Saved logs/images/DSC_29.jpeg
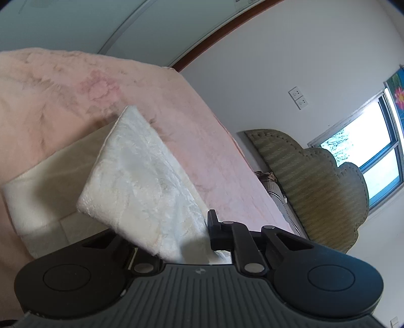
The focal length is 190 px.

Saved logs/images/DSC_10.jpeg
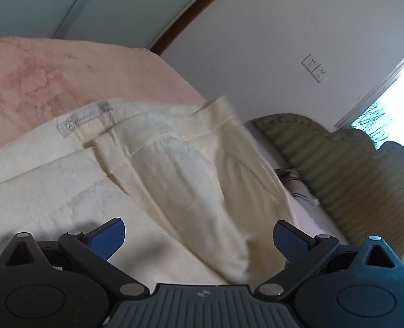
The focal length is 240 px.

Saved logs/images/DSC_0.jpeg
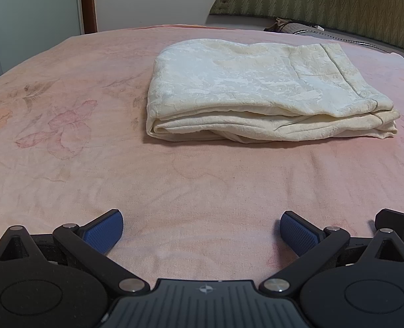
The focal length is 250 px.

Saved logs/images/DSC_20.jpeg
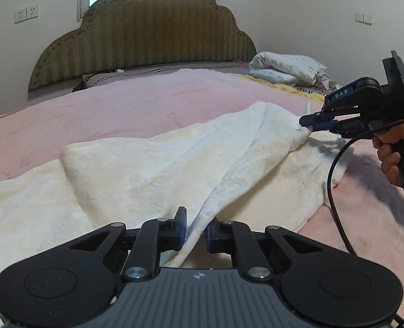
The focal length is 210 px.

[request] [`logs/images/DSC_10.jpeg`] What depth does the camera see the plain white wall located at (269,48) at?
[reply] 124.3 cm
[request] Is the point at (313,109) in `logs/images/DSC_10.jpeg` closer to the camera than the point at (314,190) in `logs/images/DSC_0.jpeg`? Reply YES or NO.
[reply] NO
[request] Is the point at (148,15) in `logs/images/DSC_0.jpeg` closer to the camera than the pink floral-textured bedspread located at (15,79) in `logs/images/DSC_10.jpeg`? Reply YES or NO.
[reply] NO
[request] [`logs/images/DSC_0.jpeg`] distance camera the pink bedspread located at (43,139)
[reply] 20.9 cm
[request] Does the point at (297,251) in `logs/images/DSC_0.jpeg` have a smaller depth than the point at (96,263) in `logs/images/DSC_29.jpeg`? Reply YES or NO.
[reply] NO
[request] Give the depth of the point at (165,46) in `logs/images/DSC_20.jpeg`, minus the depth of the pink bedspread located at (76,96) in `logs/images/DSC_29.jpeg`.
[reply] 118.6 cm
